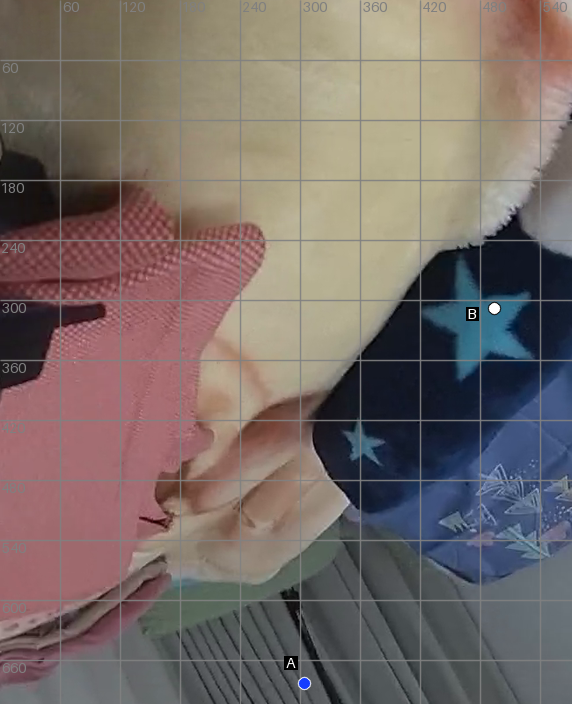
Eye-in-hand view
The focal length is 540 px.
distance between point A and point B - 137.1 cm
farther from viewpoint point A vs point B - Point A
